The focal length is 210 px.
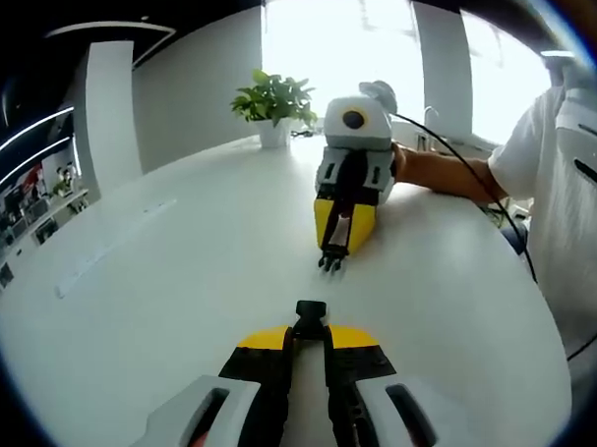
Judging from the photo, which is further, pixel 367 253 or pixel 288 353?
pixel 367 253

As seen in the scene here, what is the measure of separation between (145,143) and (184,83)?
91.2cm

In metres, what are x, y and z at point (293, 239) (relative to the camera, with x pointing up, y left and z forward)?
(-0.017, 0.005, 0.230)

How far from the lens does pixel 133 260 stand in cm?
20.4

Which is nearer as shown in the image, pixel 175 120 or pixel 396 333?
pixel 396 333

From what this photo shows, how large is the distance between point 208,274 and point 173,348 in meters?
0.083

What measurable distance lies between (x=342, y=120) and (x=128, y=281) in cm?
30.0

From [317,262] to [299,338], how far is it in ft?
0.276

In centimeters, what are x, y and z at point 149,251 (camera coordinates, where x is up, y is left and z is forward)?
(-3.4, 19.6, 22.3)

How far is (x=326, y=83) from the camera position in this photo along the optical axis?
1.818 m

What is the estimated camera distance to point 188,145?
2262mm

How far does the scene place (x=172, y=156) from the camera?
92.09 inches

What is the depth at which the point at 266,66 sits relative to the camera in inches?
70.77

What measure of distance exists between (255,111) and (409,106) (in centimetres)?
177.9

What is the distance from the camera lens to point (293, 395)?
8.8cm

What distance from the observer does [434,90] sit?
1442 millimetres

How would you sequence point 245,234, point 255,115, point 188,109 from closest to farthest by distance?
1. point 245,234
2. point 255,115
3. point 188,109

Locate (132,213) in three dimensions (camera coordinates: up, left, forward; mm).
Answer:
(25, 364, 349)

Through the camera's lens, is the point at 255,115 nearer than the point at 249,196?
No

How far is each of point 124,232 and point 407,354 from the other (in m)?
0.425

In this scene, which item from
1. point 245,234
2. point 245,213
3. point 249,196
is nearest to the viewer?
point 245,234

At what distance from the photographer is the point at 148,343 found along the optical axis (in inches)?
4.35

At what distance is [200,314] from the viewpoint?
14.1cm
